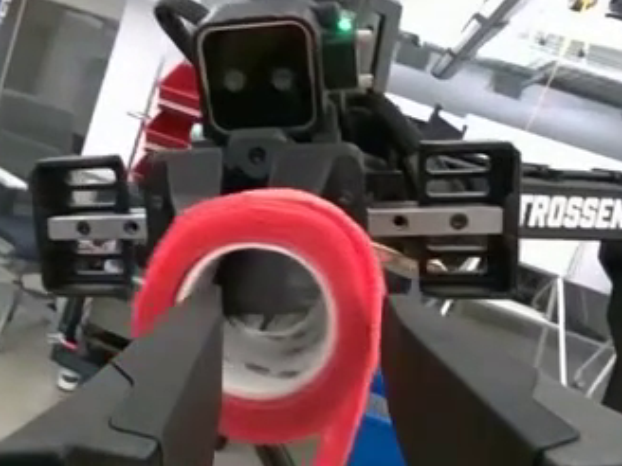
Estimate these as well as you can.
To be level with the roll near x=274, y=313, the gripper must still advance 1.2 cm.
